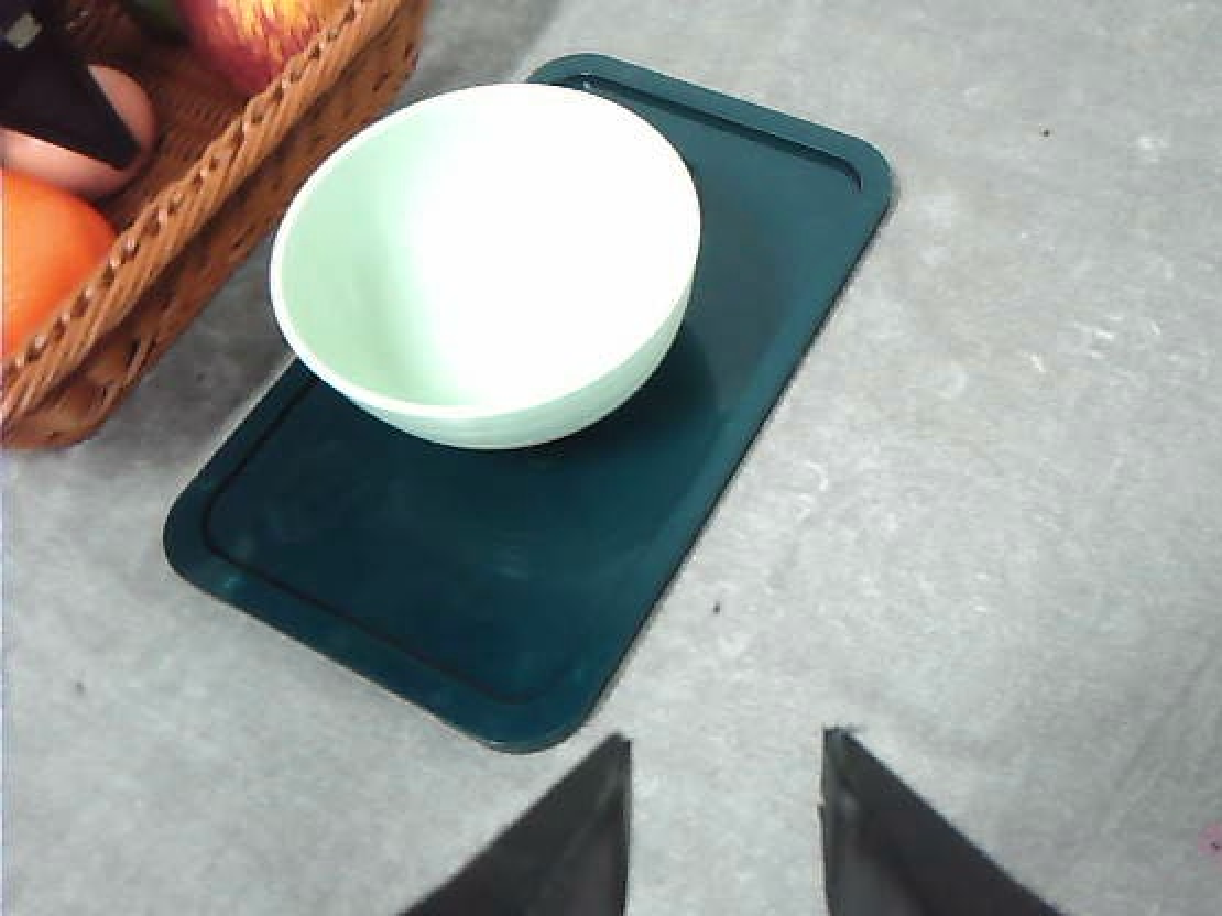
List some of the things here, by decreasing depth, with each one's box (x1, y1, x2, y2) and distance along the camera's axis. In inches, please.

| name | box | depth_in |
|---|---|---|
| brown egg | [0, 66, 156, 200] | 14.5 |
| light green bowl | [271, 84, 700, 449] | 14.1 |
| orange fruit | [0, 170, 114, 359] | 12.9 |
| brown wicker basket | [0, 0, 427, 447] | 12.9 |
| dark green tray | [165, 55, 890, 751] | 12.7 |

